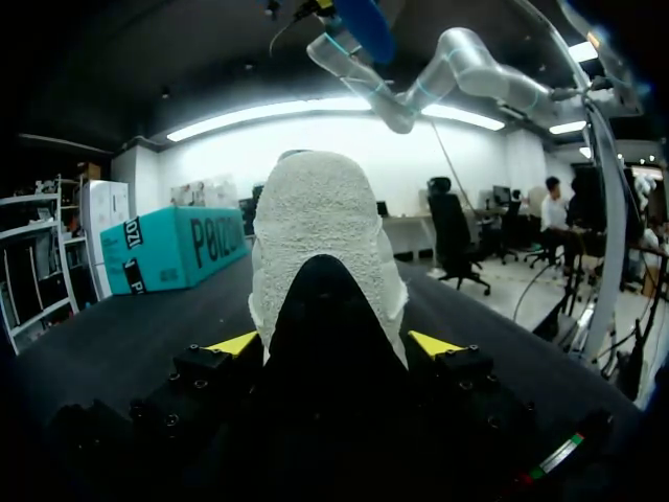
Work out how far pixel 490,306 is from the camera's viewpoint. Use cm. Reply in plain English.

Pixel 490,306 has a depth from the camera of 151.1 cm.

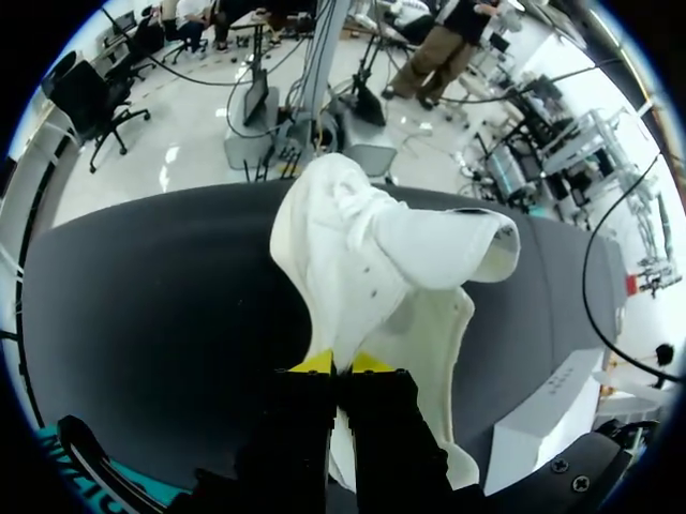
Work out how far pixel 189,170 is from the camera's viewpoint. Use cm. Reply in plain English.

Pixel 189,170 has a depth from the camera of 101.1 cm.

